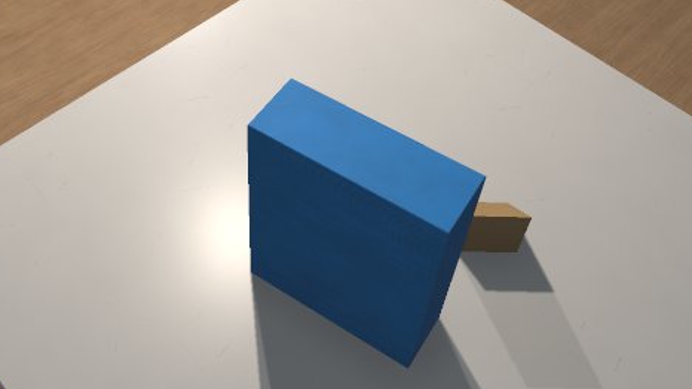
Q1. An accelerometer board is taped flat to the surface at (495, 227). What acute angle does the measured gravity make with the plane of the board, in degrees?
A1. 0°

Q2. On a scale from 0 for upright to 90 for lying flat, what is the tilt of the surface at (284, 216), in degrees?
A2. 0°

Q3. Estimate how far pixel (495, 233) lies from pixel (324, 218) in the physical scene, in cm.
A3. 22.4 cm

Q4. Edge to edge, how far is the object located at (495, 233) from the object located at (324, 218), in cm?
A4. 7.3 cm

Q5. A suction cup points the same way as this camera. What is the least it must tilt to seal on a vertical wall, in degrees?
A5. 55°

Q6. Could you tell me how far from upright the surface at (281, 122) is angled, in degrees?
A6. 90°

